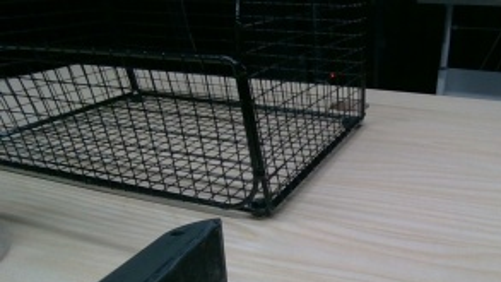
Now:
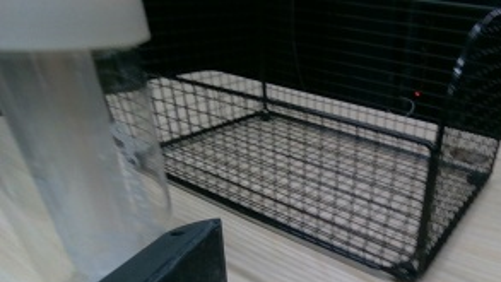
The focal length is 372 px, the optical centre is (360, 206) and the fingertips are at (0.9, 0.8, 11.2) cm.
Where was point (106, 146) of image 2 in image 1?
out of view
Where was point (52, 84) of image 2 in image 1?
out of view
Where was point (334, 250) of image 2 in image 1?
[187, 200]
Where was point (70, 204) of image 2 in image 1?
out of view
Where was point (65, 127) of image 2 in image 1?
out of view
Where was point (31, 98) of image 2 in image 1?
out of view
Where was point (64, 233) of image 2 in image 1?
out of view
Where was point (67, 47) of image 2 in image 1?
out of view
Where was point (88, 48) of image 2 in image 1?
out of view
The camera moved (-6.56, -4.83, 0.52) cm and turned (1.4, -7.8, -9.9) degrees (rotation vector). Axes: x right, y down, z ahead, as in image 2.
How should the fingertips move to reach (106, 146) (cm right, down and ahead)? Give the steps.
Same point in image 1: out of view, so can't triangulate
Estimated depth ≈ 16.9 cm
Right of the camera ≈ -11.7 cm
Down from the camera ≈ -2.8 cm
Offset = (right, down, depth) − fingertips = (-11.7, -2.8, 16.9) − (0.9, 0.8, 11.2) = (-12.6, -3.6, 5.7) cm
Between the fingers? no
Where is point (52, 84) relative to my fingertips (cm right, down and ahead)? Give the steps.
Same point in image 1: out of view, so can't triangulate
Estimated depth ≈ 14.5 cm
Right of the camera ≈ -12.2 cm
Down from the camera ≈ -4.8 cm
Offset = (right, down, depth) − fingertips = (-12.2, -4.8, 14.5) − (0.9, 0.8, 11.2) = (-13.1, -5.6, 3.3) cm
Between the fingers? no
